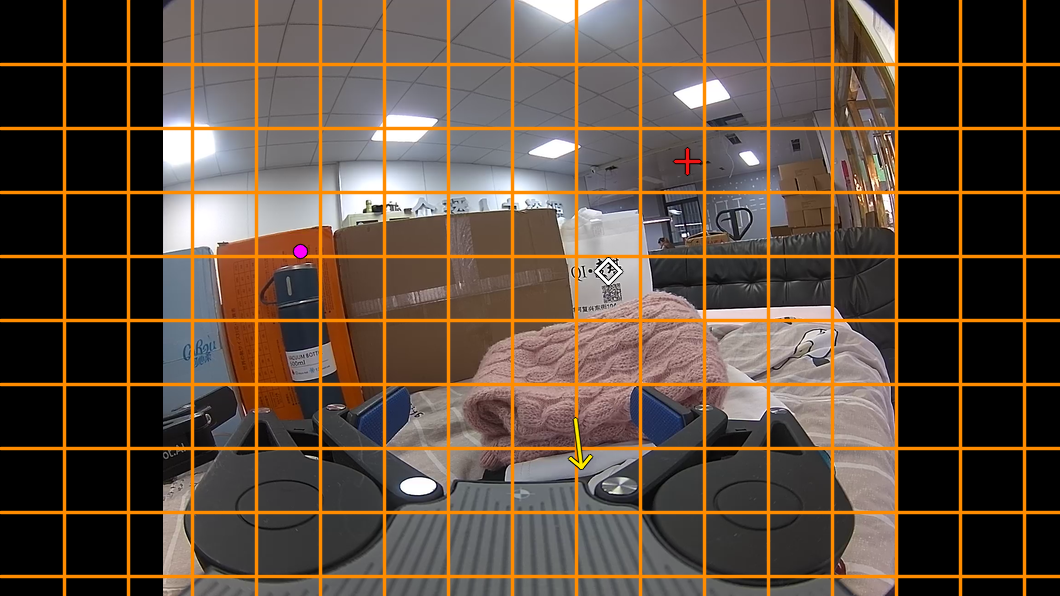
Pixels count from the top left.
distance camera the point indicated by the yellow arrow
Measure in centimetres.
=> 20.2
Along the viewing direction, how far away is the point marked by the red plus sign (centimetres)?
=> 497.2
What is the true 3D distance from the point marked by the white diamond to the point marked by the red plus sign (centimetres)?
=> 553.2
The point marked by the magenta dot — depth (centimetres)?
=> 42.3
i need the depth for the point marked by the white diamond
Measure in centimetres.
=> 74.6
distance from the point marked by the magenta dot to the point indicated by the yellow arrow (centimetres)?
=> 46.3
